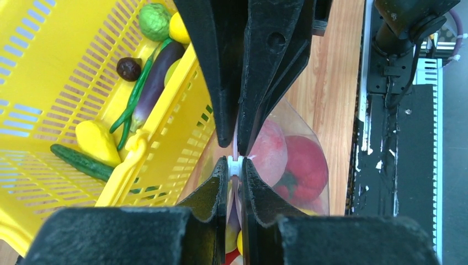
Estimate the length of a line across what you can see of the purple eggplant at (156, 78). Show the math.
Real size: about 19.8 cm
Edges: (130, 126), (177, 41)
Size in the image = sqrt((177 - 130)^2 + (126 - 41)^2) = 97 px
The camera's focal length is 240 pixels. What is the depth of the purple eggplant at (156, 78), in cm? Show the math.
Depth = focal length * real size / size in the image = 240 * 19.8 / 97 = 49.0 cm
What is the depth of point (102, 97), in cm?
50.7
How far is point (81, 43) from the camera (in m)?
0.430
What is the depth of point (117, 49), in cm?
49.5
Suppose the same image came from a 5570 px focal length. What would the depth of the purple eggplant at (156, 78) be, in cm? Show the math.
Depth = focal length * real size / size in the image = 5570 * 19.8 / 97 = 1137.0 cm
